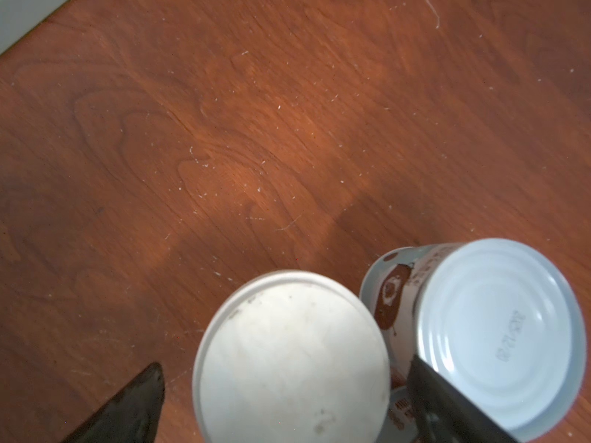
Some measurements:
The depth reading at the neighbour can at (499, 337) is 10.3 centimeters.
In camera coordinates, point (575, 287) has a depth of 18.0 centimeters.
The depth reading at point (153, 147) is 15.7 centimeters.
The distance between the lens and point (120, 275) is 14.4 centimeters.
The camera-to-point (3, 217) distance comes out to 14.0 centimeters.
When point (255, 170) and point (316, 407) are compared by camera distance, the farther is point (255, 170).
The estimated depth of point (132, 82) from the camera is 16.2 centimeters.
